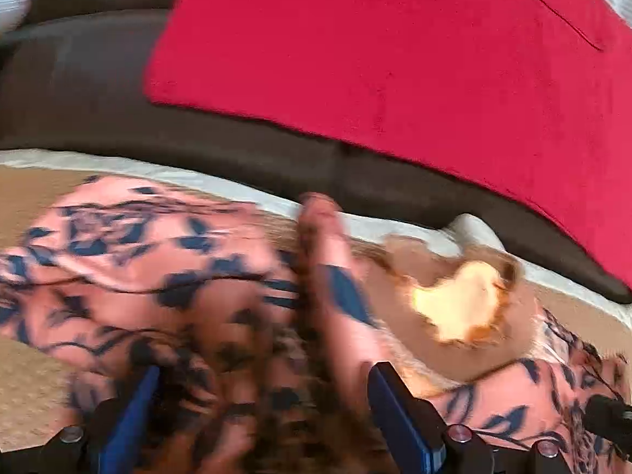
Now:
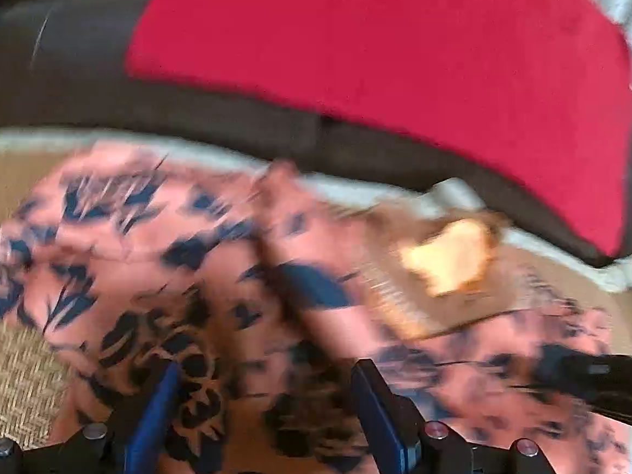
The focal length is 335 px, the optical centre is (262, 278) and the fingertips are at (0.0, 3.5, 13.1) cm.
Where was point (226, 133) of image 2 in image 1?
[242, 163]
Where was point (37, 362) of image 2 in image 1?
[33, 382]
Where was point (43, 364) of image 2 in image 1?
[38, 385]
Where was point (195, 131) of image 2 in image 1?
[210, 161]
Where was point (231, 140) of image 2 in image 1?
[246, 170]
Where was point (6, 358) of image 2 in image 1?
[4, 373]
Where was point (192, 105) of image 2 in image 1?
[209, 134]
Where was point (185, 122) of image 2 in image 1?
[201, 151]
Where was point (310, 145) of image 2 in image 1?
[326, 176]
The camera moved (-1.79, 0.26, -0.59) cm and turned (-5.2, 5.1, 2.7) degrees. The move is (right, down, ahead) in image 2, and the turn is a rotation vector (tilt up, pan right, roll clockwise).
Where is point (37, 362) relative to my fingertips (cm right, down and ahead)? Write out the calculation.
In image 1: (33, 382)
Lens distortion: too large to triangulate
Depth ≈ 15.1 cm
Right of the camera ≈ -12.5 cm
Down from the camera ≈ 4.7 cm
Offset = (right, down, depth) - fingertips = (-12.5, 4.7, 15.1) - (0.0, 3.5, 13.1) = (-12.5, 1.2, 2.0) cm
If I closed now, would that point be between the fingertips? no
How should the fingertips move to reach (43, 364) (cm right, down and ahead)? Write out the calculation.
In image 1: (38, 385)
Lens distortion: too large to triangulate
Depth ≈ 15.2 cm
Right of the camera ≈ -12.2 cm
Down from the camera ≈ 4.8 cm
Offset = (right, down, depth) - fingertips = (-12.2, 4.8, 15.2) - (0.0, 3.5, 13.1) = (-12.2, 1.3, 2.1) cm
If I closed now, would that point be between the fingertips? no
